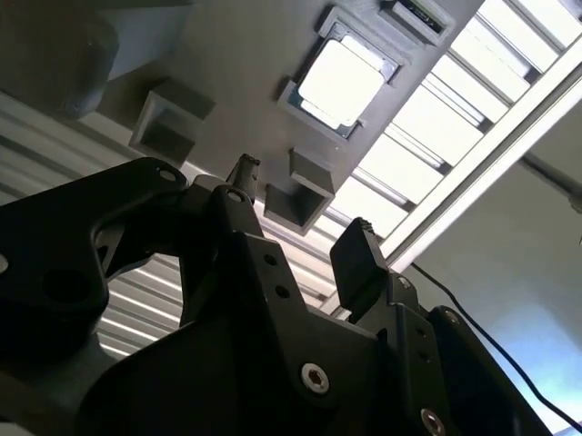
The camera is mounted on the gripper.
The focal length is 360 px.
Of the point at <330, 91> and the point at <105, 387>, the point at <105, 387> is higher.
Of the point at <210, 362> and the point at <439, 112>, the point at <439, 112> is lower.
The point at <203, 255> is 16.1 cm above the table.
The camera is 24.2 cm above the table.
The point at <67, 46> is 13.6 cm above the table.
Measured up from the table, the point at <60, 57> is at 13.7 cm.
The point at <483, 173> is 0.0 cm above the table.
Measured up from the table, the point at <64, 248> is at 18.8 cm.
